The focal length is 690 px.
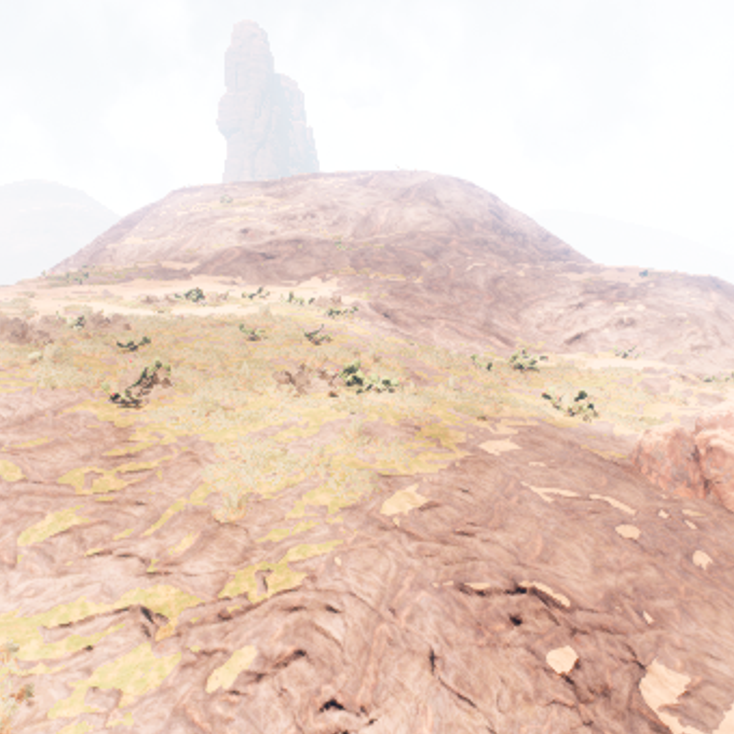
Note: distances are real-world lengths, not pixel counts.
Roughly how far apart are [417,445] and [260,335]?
25.0ft

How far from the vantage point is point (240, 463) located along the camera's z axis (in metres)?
10.1

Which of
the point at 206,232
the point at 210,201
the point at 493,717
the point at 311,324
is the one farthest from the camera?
the point at 210,201

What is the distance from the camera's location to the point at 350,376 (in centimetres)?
1439

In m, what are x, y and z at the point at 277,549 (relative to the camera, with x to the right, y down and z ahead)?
(-1.00, 2.05, 8.24)

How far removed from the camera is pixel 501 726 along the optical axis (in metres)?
6.73

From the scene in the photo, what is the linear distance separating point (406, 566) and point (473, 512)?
1590 mm

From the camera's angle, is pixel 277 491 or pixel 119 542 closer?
pixel 119 542

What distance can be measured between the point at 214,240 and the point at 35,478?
97.9 feet

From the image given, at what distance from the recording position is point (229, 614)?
289 inches

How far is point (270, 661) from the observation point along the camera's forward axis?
6822mm

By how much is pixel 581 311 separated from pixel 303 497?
26.0 m

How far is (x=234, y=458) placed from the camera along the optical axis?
33.6 feet

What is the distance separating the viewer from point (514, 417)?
13451 mm

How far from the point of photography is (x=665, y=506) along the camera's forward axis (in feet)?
36.8

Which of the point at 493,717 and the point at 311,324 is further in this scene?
the point at 311,324

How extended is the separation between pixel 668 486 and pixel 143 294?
2093 cm

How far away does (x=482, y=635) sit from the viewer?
7.44m

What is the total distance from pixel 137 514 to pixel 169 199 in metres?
50.7

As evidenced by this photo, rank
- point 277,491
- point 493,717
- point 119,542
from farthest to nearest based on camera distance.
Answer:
point 277,491, point 119,542, point 493,717

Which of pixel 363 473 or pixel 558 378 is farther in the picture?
pixel 558 378

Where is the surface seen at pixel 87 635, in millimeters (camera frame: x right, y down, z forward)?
(-2676, 2558, 7179)

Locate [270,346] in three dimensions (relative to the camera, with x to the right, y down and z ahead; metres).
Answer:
(-2.26, -0.56, 16.82)
